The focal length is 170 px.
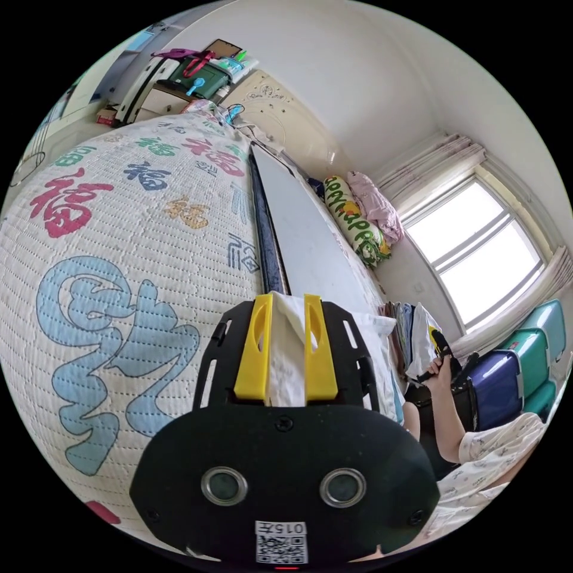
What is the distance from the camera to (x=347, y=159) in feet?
7.935

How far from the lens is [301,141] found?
6.693 ft

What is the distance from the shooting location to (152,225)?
0.756 ft

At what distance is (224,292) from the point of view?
291 mm

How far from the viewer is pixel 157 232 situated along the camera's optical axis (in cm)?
23.4

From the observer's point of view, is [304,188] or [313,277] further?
[304,188]

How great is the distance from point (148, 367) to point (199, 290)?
0.469 feet

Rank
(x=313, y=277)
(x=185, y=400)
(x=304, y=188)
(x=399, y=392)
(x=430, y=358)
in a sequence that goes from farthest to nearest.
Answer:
1. (x=304, y=188)
2. (x=430, y=358)
3. (x=399, y=392)
4. (x=313, y=277)
5. (x=185, y=400)

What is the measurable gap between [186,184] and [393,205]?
3.166 metres

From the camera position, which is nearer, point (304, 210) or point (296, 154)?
point (304, 210)

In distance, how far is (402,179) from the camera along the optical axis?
223.3 centimetres

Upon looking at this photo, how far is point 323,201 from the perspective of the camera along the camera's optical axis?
8.060 ft

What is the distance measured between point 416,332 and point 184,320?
138.4 centimetres

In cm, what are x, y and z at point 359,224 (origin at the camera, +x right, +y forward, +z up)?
(90.9, 192.5, 85.9)

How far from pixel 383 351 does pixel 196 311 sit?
2.651 ft

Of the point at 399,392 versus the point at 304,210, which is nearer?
the point at 399,392

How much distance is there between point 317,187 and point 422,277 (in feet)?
6.975

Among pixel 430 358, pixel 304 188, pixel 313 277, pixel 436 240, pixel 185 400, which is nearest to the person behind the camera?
pixel 185 400

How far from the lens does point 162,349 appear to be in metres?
0.173

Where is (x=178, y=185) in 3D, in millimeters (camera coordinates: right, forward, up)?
(-276, 320, 271)

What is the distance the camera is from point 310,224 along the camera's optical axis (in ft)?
2.839

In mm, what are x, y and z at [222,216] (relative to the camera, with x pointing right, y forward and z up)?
(-164, 380, 191)

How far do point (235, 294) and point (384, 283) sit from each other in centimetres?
266.2
